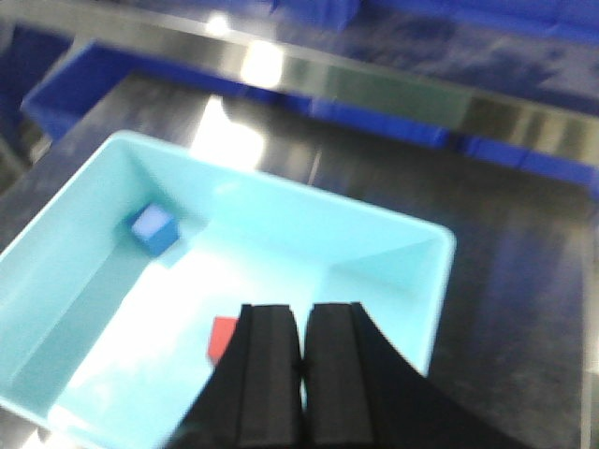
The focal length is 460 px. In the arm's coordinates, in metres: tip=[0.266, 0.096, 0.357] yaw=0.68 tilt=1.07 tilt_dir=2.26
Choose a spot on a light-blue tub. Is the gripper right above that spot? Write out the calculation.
Light-blue tub: pixel (412, 234)
Where the gripper would land: (299, 325)
Gap right in the picture ≈ 0.096 m
Gap up in the picture ≈ 0.176 m
Picture right, in the arm's axes = (cos(yaw), sin(yaw)) = (cos(0.68), sin(0.68)) = (0.778, 0.629)
Picture up, in the arm's axes = (-sin(yaw), cos(yaw)) = (-0.629, 0.778)
Move = gap right × picture right + gap up × picture up = 0.096 × (0.778, 0.629) + 0.176 × (-0.629, 0.778) = (-0.036, 0.197) m
Target = tip + move = (0.266, 0.096) + (-0.036, 0.197) = (0.230, 0.293) m
Distance to move = √((-0.036)² + 0.197²) = 0.200 m
Lined up (within 0.02 m)? 0.200 ≥ 0.02, so no
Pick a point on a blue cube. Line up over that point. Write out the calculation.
Blue cube: pixel (153, 228)
Where the gripper would land: (299, 325)
Gap right in the picture ≈ -0.141 m
Gap up in the picture ≈ 0.226 m
Picture right, in the arm's axes = (cos(yaw), sin(yaw)) = (cos(0.68), sin(0.68)) = (0.778, 0.629)
Picture up, in the arm's axes = (-sin(yaw), cos(yaw)) = (-0.629, 0.778)
Move = gap right × picture right + gap up × picture up = -0.141 × (0.778, 0.629) + 0.226 × (-0.629, 0.778) = (-0.252, 0.087) m
Target = tip + move = (0.266, 0.096) + (-0.252, 0.087) = (0.014, 0.183) m
Distance to move = √((-0.252)² + 0.087²) = 0.267 m
Lined up before moving (within 0.02 m)? 0.267 ≥ 0.02, so no
